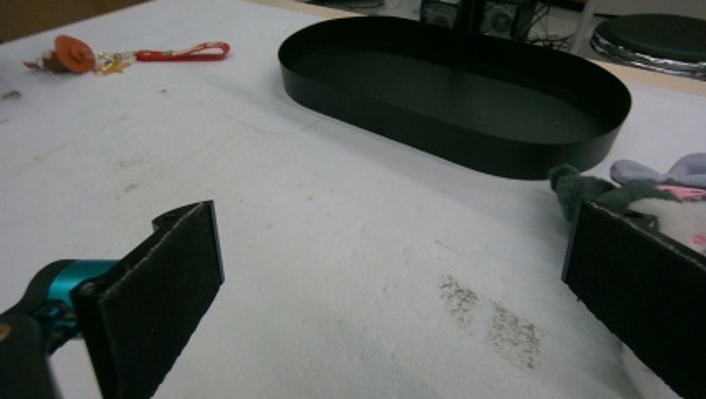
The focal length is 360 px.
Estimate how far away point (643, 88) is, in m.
0.32
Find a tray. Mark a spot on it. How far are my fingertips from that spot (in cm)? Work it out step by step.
Where the fingertips would meet: pixel (381, 220), depth ≈ 11.2 cm
Tray: pixel (400, 125), depth ≈ 26.3 cm
Ahead = object depth − fingertip depth = 26.3 − 11.2 = 15.1 cm
Right of the fingertips ≈ 2.6 cm
Down from the fingertips ≈ -6.0 cm
Straight-line distance = √(ahead² + right² + down²) = √(15.1² + 2.6² + (-6.0)²) = 16.5 cm
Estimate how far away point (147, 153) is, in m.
0.28
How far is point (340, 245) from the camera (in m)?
0.20
